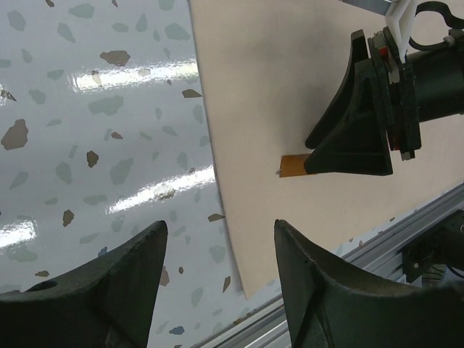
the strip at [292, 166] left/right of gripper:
right
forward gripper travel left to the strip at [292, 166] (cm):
13.7
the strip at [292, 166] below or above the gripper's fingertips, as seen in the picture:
above
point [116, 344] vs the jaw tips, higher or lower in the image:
lower
